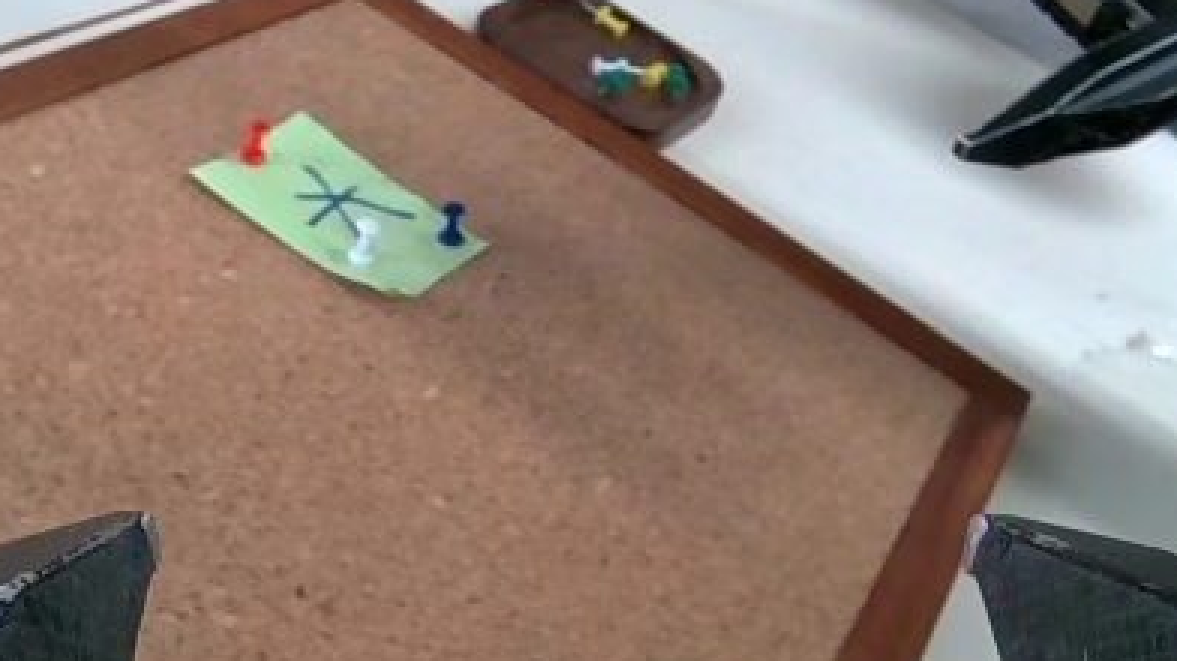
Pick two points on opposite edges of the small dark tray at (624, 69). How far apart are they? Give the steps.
Real span ≈ 9.1 cm
Opposite edges: (512, 1), (704, 119)
Span in pixels = √((704 - 512)² + (119 - 1)²) = 225 px
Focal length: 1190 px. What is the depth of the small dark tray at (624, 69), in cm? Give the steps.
Distance from the camera = focal length · real span / span in pixels = 1190 · 9.1 / 225 = 48.1 cm
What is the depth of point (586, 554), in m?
0.28
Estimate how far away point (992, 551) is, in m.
0.10
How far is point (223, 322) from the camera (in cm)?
29.0
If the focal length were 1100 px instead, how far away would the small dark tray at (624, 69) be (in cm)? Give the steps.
Distance from the camera = focal length · real span / span in pixels = 1100 · 9.1 / 225 = 44.5 cm
